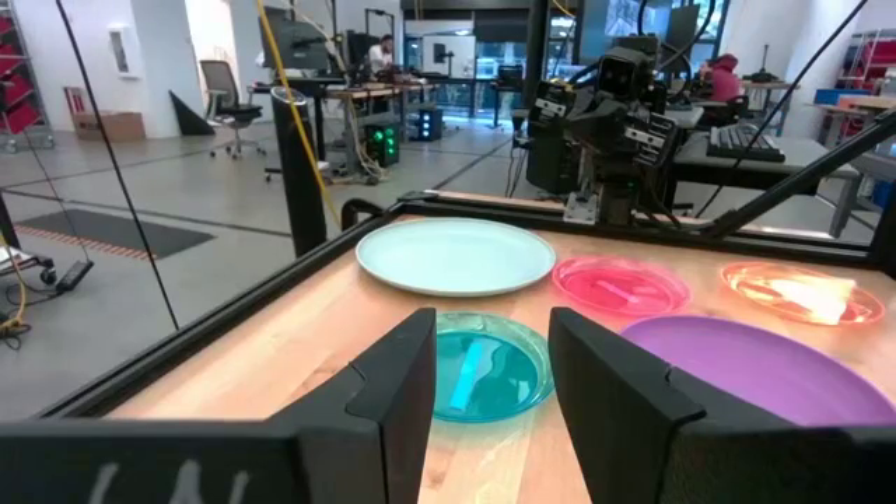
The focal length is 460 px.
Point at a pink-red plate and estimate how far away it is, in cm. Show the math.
Pixel: (620, 286)
Edge pixels: (553, 274), (691, 298)
Apparent size = √((691 - 553)² + (298 - 274)²) = 140 px
Actual size ≈ 16.2 cm
Distance from the camera = focal length · actual size / apparent size = 460 · 16.2 / 140 = 53.2 cm
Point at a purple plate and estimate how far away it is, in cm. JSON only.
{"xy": [753, 363], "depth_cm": 41.1}
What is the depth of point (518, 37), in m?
6.040
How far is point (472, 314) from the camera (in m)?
0.478
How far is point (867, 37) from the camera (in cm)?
432.1
